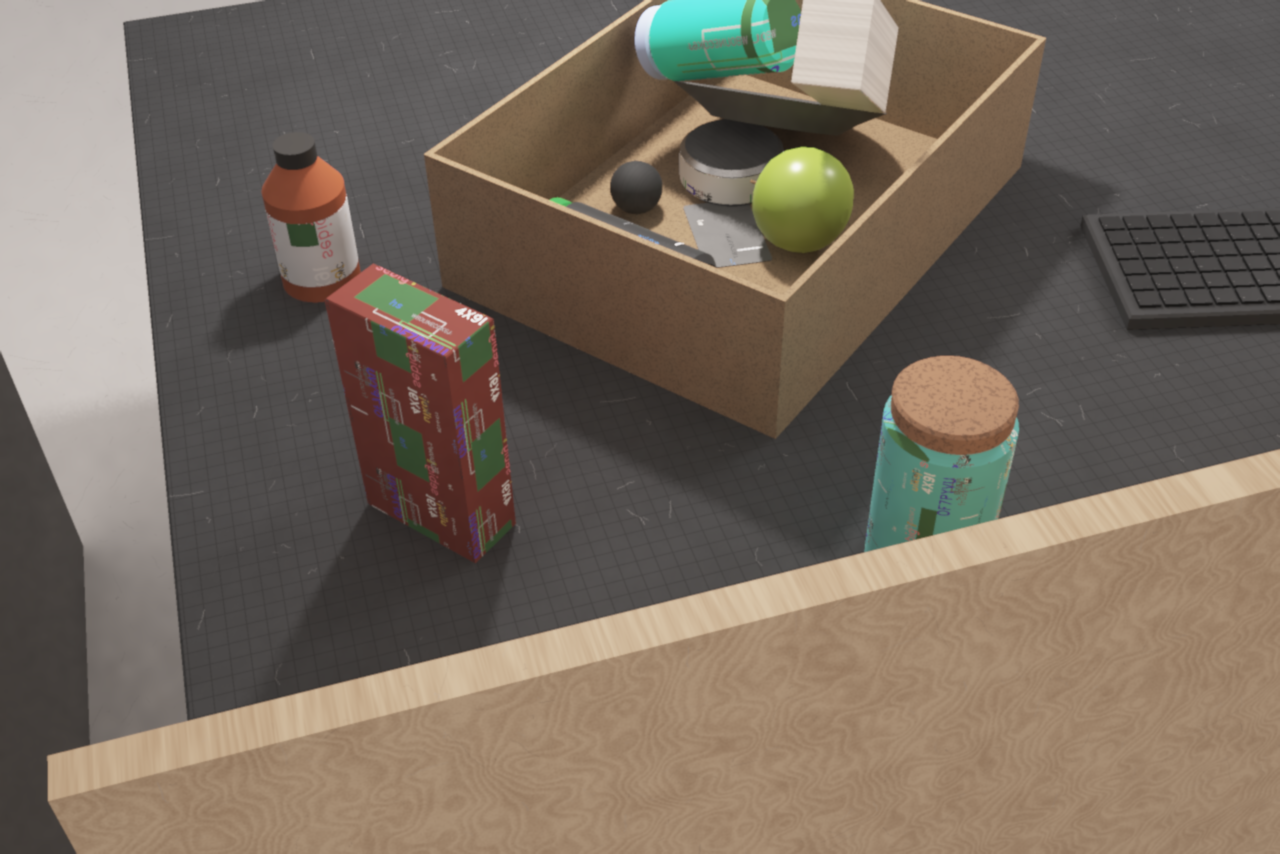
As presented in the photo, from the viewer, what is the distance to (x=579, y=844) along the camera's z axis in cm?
64.5

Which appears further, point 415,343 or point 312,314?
point 312,314

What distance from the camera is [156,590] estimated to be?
5.981ft

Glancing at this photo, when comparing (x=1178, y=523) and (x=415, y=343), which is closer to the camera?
(x=1178, y=523)

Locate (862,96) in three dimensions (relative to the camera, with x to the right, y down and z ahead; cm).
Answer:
(16.0, -23.7, 103.1)

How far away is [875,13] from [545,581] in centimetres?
45.7

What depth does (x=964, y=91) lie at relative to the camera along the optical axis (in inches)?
47.28

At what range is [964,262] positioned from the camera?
1.12 meters

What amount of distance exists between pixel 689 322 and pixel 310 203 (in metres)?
0.30

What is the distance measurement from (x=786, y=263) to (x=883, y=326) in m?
0.10

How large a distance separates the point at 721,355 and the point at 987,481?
22.9 centimetres

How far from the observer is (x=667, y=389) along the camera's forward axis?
102.1 cm

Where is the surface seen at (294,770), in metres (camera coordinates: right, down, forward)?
(-0.132, 0.131, 0.548)

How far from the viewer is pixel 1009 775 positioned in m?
0.72

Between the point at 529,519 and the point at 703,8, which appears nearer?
the point at 529,519

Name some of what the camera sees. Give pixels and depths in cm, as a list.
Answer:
- jar [717, 38]: 109.6 cm
- plate [776, 110]: 111.8 cm

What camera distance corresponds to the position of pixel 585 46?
1.14 meters

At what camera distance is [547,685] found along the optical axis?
55.9cm
